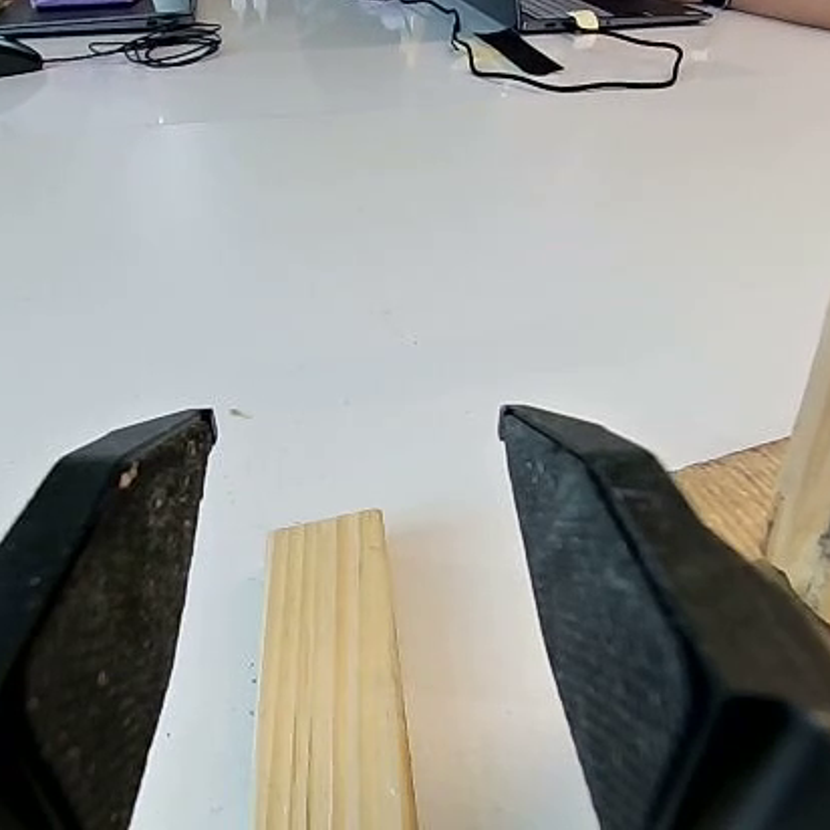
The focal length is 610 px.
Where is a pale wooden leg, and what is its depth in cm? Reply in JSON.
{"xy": [331, 710], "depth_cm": 13.7}
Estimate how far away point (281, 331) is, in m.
0.29
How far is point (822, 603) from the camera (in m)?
0.14
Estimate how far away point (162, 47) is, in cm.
70.2
